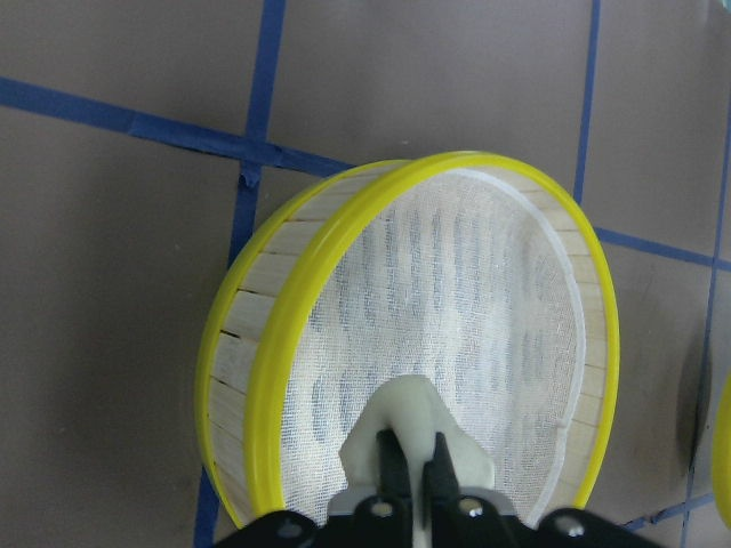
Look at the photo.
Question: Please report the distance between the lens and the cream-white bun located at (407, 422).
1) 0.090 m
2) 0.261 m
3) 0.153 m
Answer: 3) 0.153 m

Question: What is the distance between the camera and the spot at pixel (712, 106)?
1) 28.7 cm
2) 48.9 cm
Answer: 2) 48.9 cm

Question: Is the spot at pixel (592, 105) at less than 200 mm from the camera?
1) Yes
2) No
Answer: 2) No

